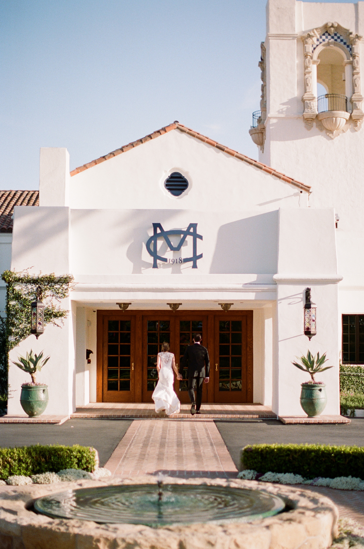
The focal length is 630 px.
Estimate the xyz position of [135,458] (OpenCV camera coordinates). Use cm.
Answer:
(-71, 282, 961)

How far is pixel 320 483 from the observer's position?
26.7ft

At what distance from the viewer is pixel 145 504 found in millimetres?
5613

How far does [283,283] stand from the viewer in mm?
14344

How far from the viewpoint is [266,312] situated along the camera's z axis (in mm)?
16656

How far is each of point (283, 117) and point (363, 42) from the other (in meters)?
4.30

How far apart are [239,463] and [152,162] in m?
10.1

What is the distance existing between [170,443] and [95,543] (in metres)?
6.42

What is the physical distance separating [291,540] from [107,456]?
5.30m

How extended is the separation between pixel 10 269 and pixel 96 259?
1.97m

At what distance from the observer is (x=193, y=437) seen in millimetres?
11688

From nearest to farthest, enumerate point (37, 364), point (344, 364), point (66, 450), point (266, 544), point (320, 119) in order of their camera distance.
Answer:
point (266, 544) < point (66, 450) < point (37, 364) < point (344, 364) < point (320, 119)

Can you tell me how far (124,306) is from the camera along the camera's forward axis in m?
15.9

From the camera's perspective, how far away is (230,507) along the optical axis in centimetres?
550

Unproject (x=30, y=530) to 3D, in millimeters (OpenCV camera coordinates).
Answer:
(-1201, 2033, 4984)

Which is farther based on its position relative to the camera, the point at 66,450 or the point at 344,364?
the point at 344,364

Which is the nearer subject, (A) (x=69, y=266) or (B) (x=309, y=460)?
(B) (x=309, y=460)

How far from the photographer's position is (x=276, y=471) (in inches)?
331

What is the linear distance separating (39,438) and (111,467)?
9.12ft

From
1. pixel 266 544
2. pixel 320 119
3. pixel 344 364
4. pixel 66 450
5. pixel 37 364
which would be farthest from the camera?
pixel 320 119

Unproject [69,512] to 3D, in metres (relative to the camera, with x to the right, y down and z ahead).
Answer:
(-0.97, 2.04, 5.40)

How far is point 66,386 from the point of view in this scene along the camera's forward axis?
14.1 meters

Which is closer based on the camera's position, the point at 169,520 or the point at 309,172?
the point at 169,520
